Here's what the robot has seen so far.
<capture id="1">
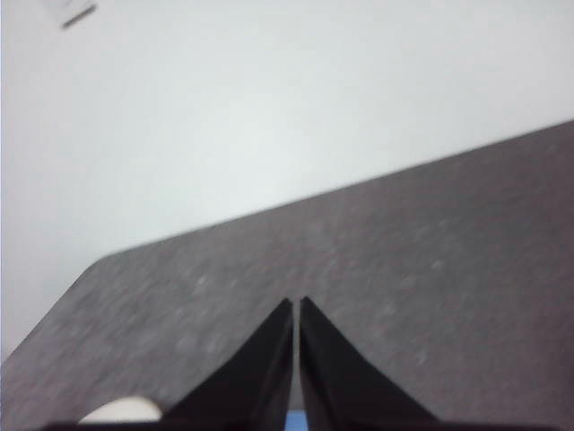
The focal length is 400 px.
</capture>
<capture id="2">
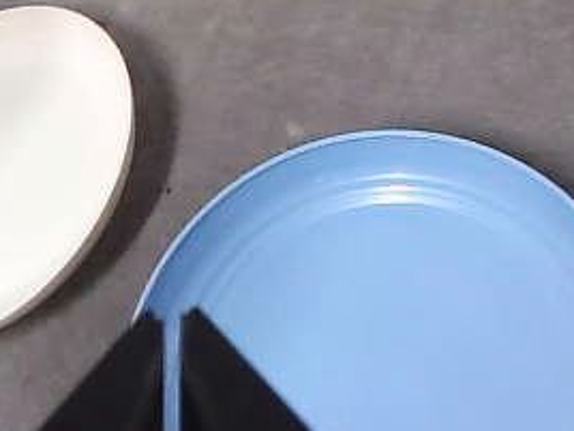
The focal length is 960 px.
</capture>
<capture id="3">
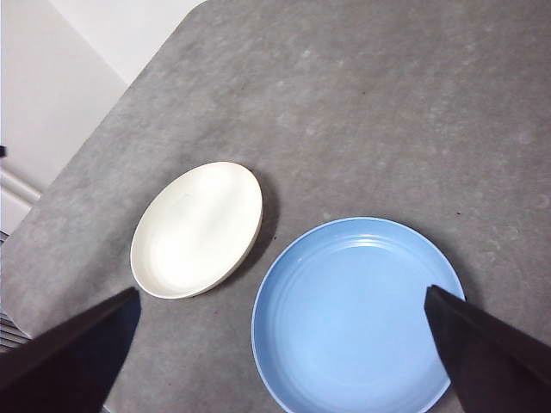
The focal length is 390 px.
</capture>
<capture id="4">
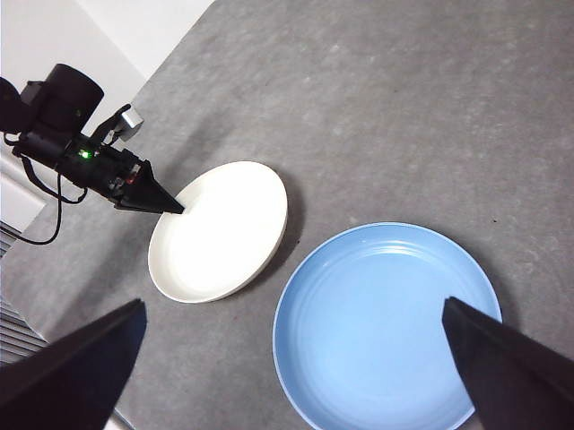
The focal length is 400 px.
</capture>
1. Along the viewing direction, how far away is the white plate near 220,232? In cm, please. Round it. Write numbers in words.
fifty-two centimetres
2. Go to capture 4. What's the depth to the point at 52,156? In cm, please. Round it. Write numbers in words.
forty-five centimetres
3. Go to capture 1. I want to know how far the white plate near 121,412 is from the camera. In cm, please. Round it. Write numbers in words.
fifty centimetres
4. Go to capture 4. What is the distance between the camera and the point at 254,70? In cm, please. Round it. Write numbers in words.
seventy centimetres
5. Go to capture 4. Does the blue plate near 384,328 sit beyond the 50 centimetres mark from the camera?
no
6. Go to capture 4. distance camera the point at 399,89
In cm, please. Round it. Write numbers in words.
fifty-three centimetres
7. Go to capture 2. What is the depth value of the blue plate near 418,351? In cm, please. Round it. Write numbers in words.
thirty-nine centimetres
